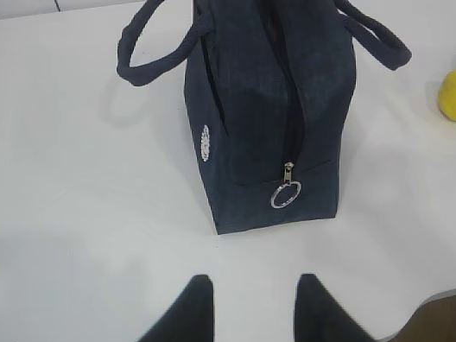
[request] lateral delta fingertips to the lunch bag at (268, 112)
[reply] Close to 0.5 in to the right.
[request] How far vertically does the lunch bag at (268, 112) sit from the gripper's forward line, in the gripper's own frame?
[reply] Shift 0.8 in up to line up.
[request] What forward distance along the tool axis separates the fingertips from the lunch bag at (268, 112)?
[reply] Estimated 8.1 in.
